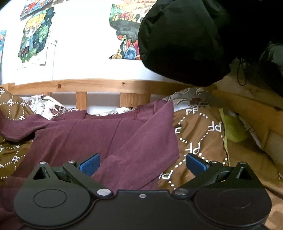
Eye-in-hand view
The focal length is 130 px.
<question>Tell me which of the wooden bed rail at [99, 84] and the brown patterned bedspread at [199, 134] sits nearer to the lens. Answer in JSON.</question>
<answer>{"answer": "brown patterned bedspread"}</answer>
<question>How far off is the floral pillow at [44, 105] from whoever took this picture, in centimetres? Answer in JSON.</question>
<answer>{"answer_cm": 43.5}</answer>
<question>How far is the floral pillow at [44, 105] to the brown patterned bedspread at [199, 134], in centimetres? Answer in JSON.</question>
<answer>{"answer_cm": 56.7}</answer>
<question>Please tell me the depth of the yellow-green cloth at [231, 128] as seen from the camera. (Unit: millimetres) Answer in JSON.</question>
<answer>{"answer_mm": 253}</answer>
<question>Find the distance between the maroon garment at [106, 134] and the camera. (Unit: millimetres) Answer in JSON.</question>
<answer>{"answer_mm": 307}</answer>
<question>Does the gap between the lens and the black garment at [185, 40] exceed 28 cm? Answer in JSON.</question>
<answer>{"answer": false}</answer>
